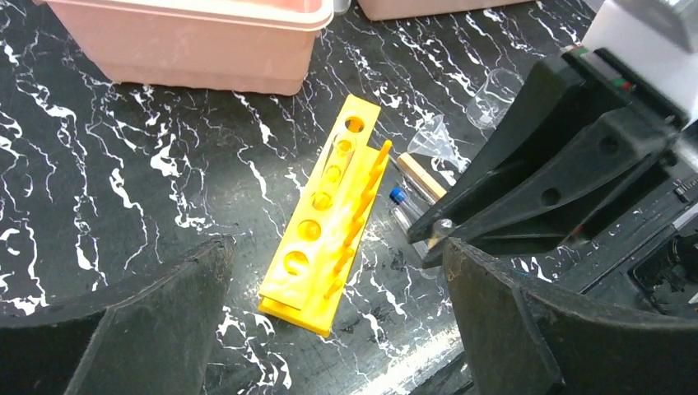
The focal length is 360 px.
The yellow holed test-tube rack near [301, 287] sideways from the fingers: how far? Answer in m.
0.032 m left, approximately.
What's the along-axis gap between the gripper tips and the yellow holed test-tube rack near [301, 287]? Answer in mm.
53 mm.
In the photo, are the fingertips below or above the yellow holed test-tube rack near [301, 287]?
The fingertips appear above the yellow holed test-tube rack near [301, 287] in the photo.
